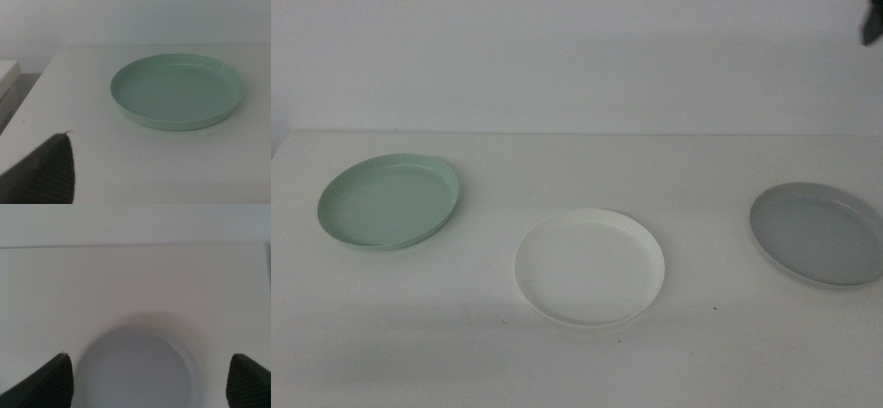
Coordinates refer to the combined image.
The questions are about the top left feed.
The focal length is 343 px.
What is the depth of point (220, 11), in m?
0.608
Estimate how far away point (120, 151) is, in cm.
37.8
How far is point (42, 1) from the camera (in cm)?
59.9
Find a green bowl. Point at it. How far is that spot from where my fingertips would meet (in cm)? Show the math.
Where the fingertips would meet: pixel (181, 151), depth ≈ 11.9 cm
Green bowl: pixel (176, 91), depth ≈ 48.3 cm
Ahead = object depth - fingertip depth = 48.3 - 11.9 = 36.4 cm
Right of the fingertips ≈ 0.4 cm
Down from the fingertips ≈ 0.3 cm
Total distance = √(ahead² + right² + down²) = √(36.4² + 0.4² + 0.3²) = 36.4 cm
